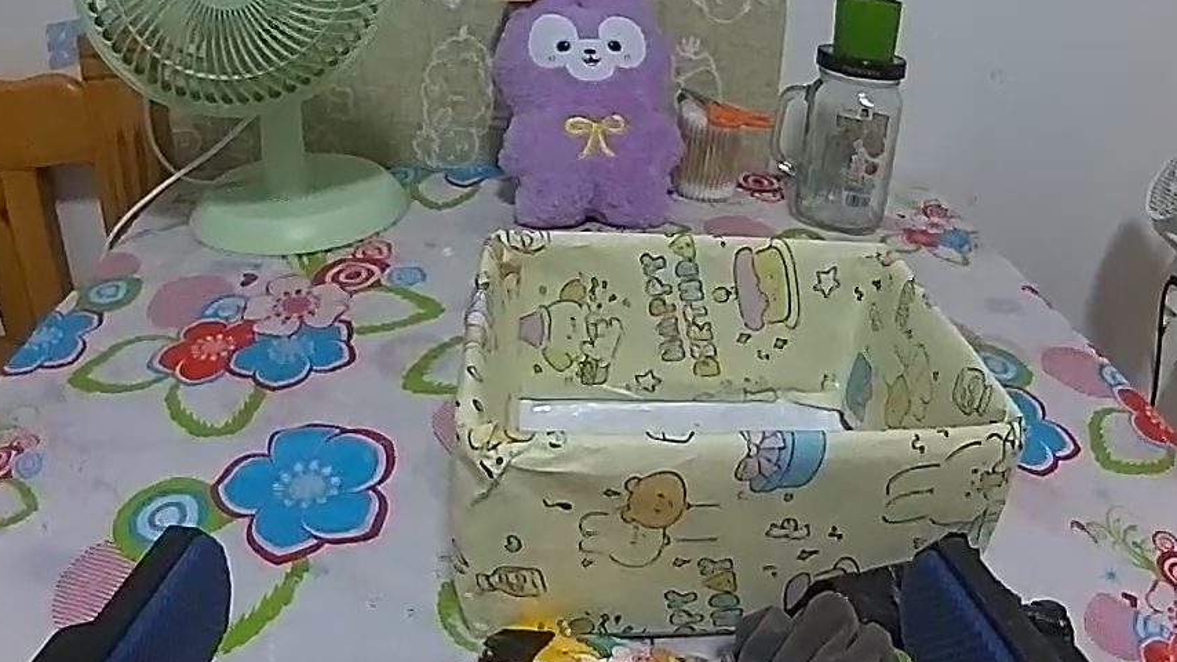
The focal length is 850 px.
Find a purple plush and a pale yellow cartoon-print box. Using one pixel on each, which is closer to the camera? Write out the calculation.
Purple plush: at (580, 64), depth ~ 62.8 cm
Pale yellow cartoon-print box: at (589, 530), depth ~ 26.7 cm
Depths: 26.7 < 62.8
Closer: pale yellow cartoon-print box
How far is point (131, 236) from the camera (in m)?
0.611
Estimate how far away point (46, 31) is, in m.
0.660
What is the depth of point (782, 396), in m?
0.419
